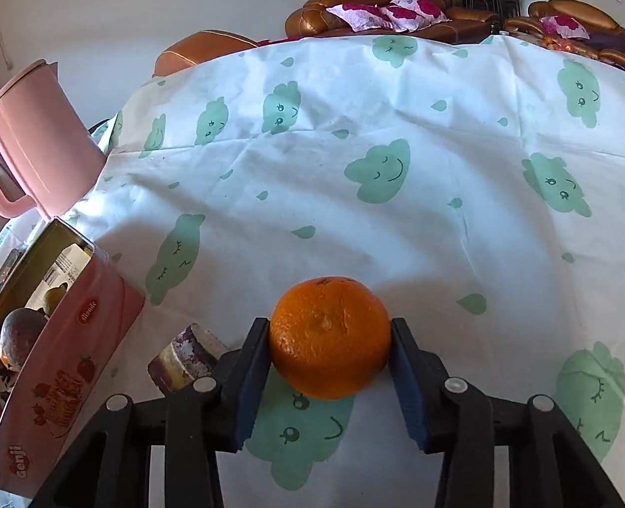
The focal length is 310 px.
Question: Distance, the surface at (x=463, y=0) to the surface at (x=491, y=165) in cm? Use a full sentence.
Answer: The direct distance between the surface at (x=463, y=0) and the surface at (x=491, y=165) works out to 408.1 cm.

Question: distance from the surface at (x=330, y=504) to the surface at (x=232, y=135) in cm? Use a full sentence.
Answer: The distance of the surface at (x=330, y=504) from the surface at (x=232, y=135) is about 30.6 cm.

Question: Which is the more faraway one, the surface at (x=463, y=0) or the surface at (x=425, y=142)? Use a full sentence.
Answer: Of the surface at (x=463, y=0) and the surface at (x=425, y=142), the more remote from the camera is the surface at (x=463, y=0).

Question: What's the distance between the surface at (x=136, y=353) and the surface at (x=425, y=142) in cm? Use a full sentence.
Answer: The segment joining the surface at (x=136, y=353) and the surface at (x=425, y=142) has a length of 23.3 cm.

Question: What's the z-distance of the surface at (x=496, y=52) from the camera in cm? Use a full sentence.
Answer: From the lens, the surface at (x=496, y=52) is about 18.3 cm away.

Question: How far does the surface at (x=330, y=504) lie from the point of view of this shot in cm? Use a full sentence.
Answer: Looking through the camera, the surface at (x=330, y=504) is about 8.6 cm away.

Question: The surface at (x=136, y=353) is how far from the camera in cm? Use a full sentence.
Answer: From the lens, the surface at (x=136, y=353) is about 15.0 cm away.

